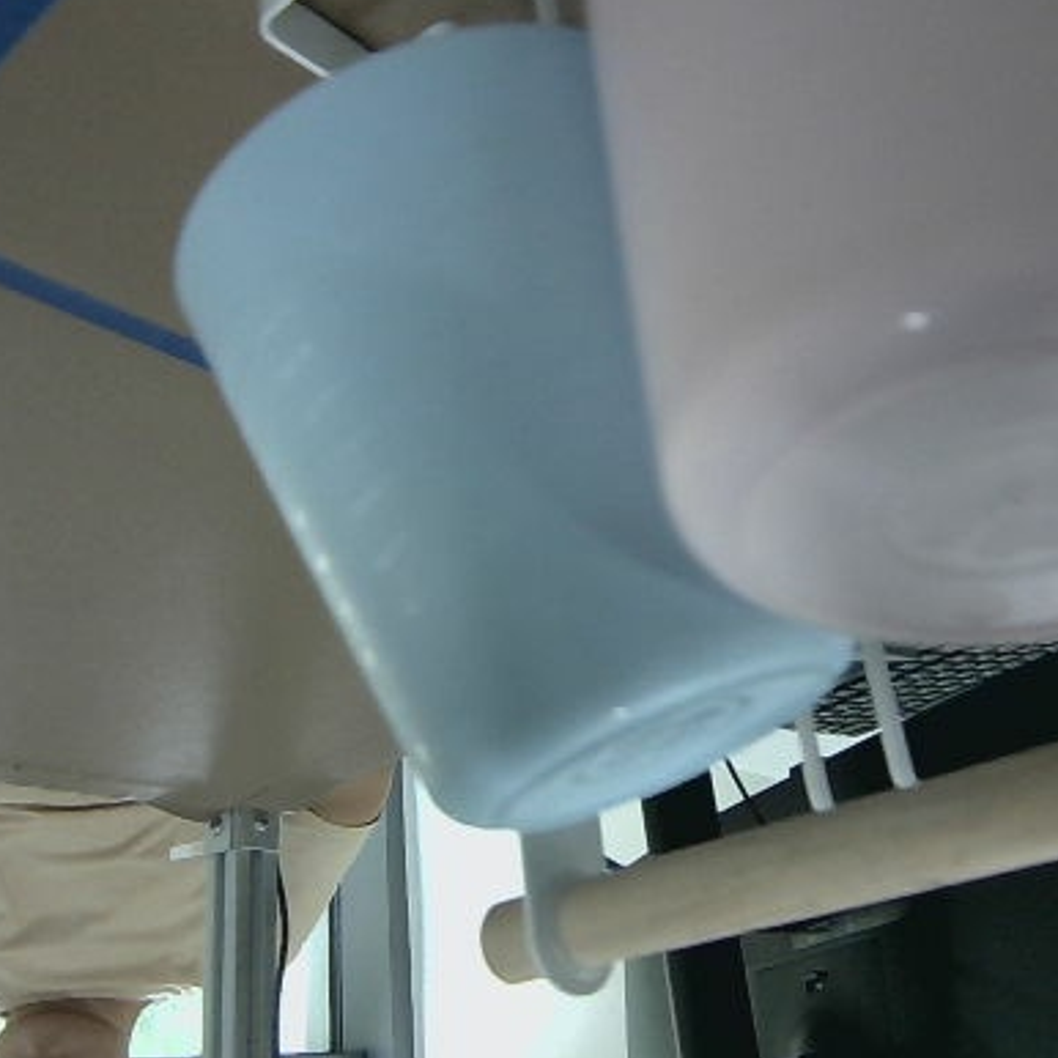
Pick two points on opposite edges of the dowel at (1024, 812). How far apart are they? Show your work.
Physical size ≈ 1.4 cm
Edge pixels: (1010, 757), (1039, 865)
Size in the image = √((1039 - 1010)² + (865 - 757)²) = 112 px
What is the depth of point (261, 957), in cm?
71.7
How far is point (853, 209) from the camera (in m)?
0.089
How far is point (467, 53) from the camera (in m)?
0.142
